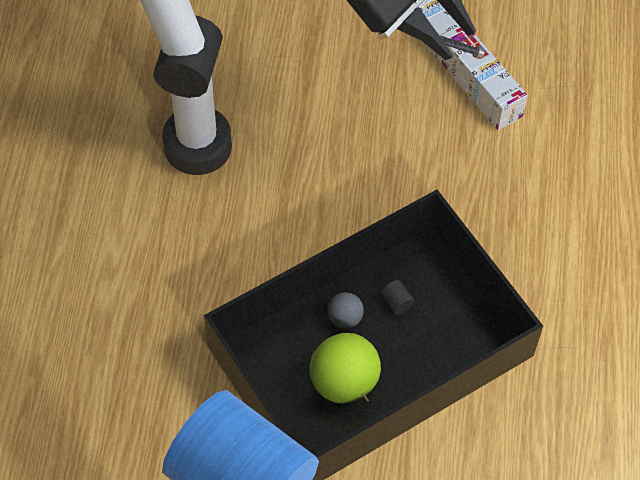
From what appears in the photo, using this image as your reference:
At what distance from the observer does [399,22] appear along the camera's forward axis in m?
1.456

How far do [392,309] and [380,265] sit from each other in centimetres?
6.4

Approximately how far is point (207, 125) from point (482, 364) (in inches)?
16.56

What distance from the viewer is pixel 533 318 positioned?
1580 mm

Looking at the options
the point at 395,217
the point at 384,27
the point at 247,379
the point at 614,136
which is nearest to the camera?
the point at 384,27

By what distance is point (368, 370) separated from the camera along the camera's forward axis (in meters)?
1.557

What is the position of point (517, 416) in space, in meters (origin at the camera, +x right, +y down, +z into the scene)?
(0.213, 0.191, 1.605)

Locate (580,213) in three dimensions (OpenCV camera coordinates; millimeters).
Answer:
(304, -31, 1733)

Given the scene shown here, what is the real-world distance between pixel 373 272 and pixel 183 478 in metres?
0.715

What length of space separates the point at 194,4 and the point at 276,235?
35.3 centimetres

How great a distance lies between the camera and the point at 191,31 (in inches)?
61.32

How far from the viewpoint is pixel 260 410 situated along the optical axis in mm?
1550

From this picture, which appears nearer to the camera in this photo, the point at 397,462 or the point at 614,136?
the point at 397,462

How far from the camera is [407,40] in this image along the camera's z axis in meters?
1.854

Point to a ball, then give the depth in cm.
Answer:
[345,310], 162.1 cm

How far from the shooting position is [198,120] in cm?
168.1

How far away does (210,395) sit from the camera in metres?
1.613

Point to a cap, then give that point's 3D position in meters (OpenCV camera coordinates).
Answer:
[397,297], at (0.086, 0.064, 1.643)
